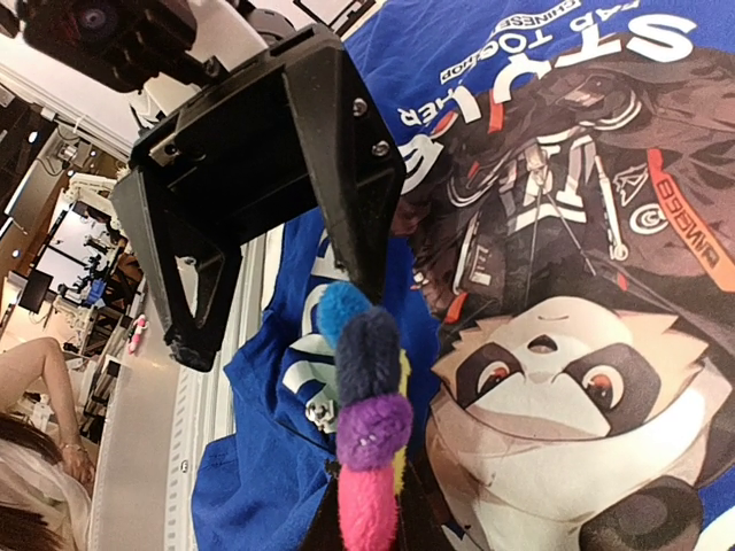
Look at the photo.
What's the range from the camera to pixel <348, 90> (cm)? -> Approximately 11.1 centimeters
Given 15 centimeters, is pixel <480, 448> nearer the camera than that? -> Yes
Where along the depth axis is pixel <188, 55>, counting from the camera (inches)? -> Approximately 4.3 inches
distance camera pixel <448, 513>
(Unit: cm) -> Approximately 9.4 centimeters
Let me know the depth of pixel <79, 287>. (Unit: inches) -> Approximately 111.9 inches
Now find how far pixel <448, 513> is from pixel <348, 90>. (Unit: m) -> Approximately 0.127 meters
